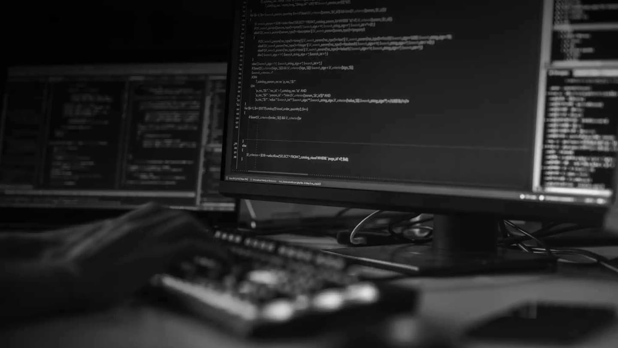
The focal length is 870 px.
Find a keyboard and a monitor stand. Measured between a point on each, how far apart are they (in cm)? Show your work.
Keyboard: pixel (278, 290), depth ≈ 70.6 cm
Monitor stand: pixel (451, 251), depth ≈ 98.7 cm
Difference in the image plane ≈ 18.6 cm
Depth difference = 98.7 − 70.6 = 28.1 cm
Distance = √(difference in the image plane² + depth difference²) = √(18.6² + 28.1²) = 33.7 cm
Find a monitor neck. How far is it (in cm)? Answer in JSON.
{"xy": [465, 233], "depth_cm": 98.8}
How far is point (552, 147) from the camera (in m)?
0.880
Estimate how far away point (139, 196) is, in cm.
124.2
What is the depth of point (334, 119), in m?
1.009
